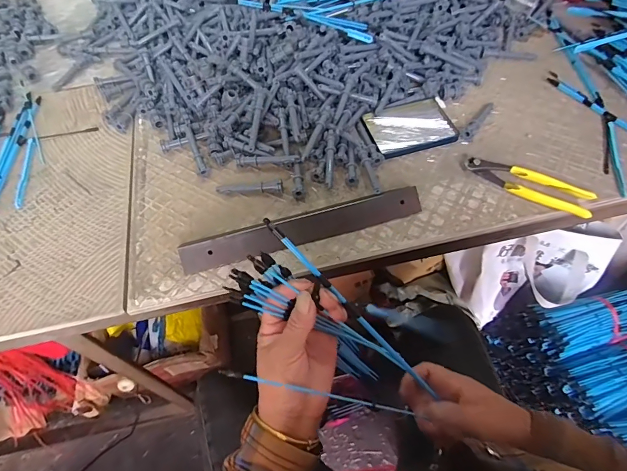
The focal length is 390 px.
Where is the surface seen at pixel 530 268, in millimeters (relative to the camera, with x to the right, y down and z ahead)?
(474, 72, 847)

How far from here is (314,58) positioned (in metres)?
0.63

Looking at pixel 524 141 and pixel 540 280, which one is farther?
pixel 540 280

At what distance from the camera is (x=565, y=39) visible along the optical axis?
0.71 metres

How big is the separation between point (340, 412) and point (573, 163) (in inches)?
32.80

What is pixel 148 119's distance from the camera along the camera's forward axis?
2.113 feet

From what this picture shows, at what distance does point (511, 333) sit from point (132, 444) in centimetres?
101.3

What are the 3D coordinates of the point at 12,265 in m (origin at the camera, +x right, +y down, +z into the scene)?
(-0.391, 0.039, 0.504)

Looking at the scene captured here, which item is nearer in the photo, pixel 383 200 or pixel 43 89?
pixel 383 200

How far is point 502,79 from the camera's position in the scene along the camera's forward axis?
0.66m

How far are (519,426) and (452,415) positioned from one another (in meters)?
0.07

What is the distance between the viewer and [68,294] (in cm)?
47.8

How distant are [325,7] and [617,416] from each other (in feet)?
2.95

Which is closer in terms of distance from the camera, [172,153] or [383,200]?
[383,200]

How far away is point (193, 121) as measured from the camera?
625 mm

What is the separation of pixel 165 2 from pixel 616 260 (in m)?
1.14

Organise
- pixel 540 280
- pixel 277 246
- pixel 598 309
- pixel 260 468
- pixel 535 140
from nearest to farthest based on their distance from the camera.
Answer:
pixel 260 468 → pixel 277 246 → pixel 535 140 → pixel 598 309 → pixel 540 280

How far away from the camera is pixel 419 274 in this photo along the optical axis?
1.09 metres

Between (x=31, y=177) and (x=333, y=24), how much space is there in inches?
21.64

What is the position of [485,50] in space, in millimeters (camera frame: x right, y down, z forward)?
(313, -336, 700)

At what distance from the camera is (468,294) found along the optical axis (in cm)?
95.9

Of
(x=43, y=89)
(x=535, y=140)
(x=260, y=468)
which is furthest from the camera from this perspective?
(x=43, y=89)

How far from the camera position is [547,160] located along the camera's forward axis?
0.56 meters
